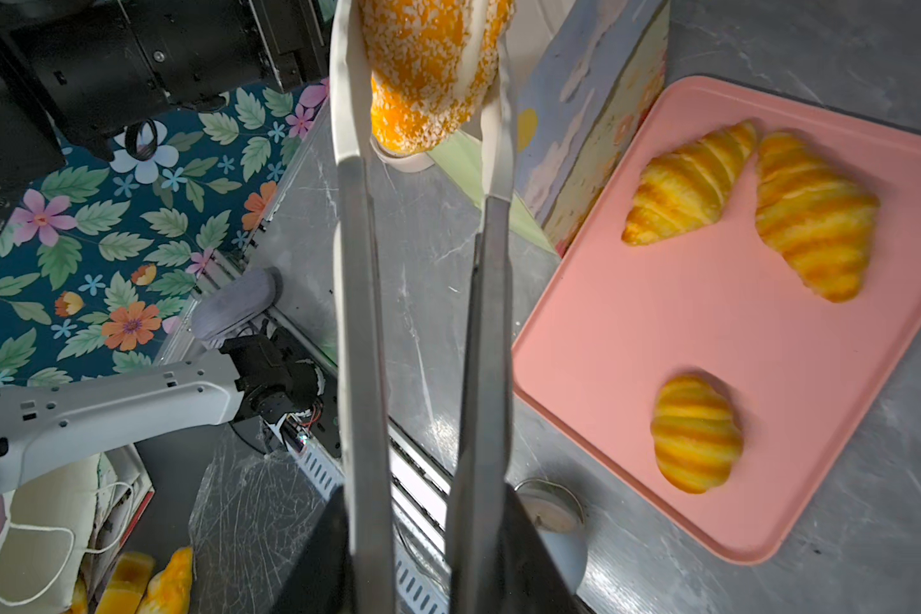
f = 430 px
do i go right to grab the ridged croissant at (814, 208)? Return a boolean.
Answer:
True
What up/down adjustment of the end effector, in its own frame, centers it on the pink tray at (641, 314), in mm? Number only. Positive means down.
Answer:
159
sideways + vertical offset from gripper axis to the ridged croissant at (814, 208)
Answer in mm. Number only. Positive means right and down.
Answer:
(334, 39)
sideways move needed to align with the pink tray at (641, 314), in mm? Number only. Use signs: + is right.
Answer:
230
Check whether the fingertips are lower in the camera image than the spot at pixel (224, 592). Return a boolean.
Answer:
False
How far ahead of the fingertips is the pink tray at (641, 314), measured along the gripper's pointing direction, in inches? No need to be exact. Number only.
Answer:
12
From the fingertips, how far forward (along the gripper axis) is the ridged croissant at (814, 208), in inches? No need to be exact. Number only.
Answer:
11
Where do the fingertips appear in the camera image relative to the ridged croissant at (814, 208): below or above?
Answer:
Below
